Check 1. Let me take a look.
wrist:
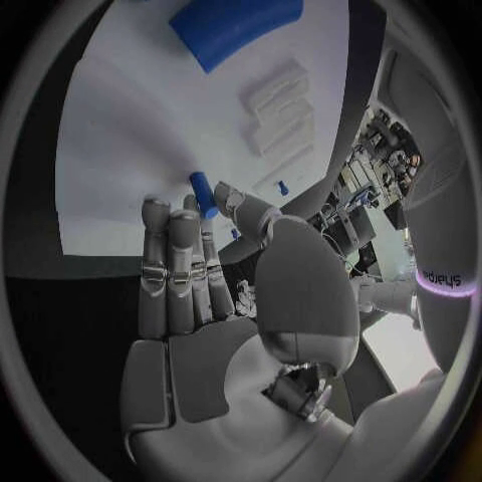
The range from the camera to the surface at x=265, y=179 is 19.7cm.
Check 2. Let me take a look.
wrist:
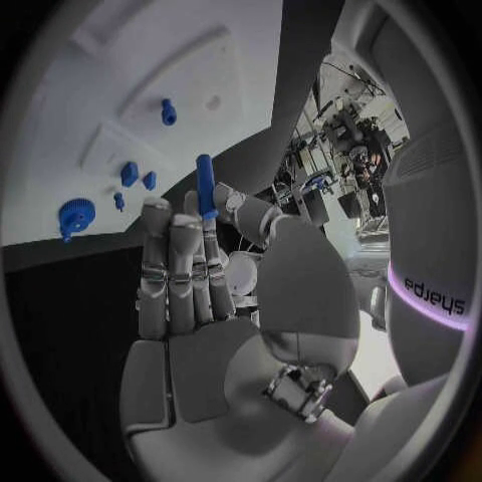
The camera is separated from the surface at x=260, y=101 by 14.1cm.
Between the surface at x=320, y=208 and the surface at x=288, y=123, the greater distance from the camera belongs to the surface at x=320, y=208.
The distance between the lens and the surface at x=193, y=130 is 14.1cm.
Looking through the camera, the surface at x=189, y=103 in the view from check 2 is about 10.3cm away.
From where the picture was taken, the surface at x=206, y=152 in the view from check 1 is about 11.4cm away.
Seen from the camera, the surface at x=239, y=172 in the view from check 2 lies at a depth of 34.0cm.
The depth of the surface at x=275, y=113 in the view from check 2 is 17.7cm.
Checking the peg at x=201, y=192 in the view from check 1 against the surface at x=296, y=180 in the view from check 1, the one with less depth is the peg at x=201, y=192 in the view from check 1.
